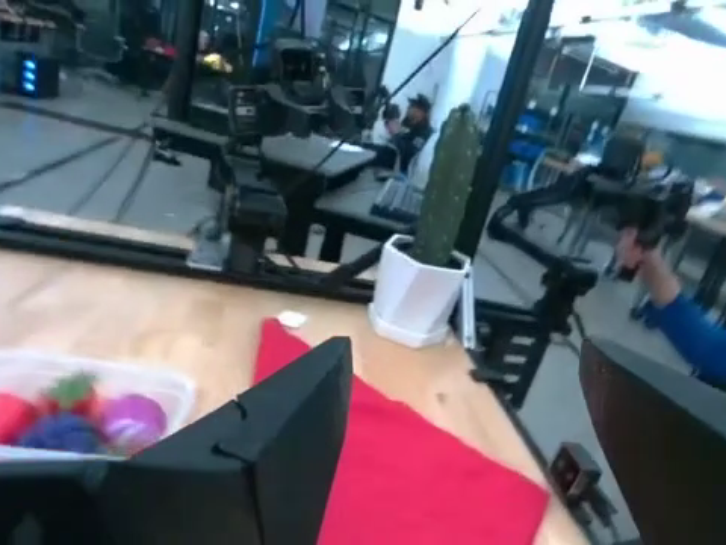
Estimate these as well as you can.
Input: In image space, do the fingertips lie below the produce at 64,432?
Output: No.
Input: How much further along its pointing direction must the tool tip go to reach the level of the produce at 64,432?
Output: Estimated 201 mm.
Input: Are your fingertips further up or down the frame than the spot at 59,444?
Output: The fingertips are further up in the frame.
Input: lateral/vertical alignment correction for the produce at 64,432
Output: 279 mm left and 175 mm down to line up with the produce at 64,432.
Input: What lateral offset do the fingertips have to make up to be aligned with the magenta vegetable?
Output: 247 mm left to line up with the magenta vegetable.
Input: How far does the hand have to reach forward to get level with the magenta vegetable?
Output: Close to 235 mm.
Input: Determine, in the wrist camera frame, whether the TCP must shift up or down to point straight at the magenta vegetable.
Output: The gripper should go down.
